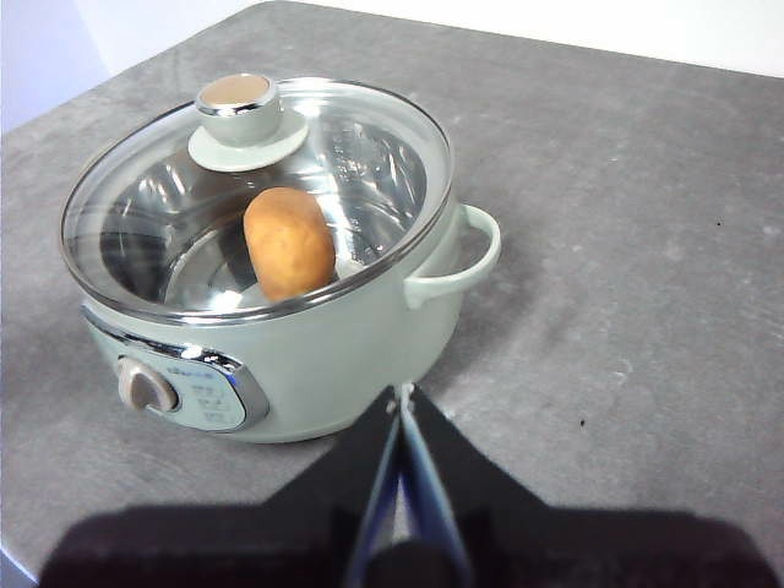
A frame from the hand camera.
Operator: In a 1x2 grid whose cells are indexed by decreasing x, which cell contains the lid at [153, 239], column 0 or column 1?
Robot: column 1
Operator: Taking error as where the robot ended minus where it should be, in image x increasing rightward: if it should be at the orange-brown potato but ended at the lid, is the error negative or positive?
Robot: negative
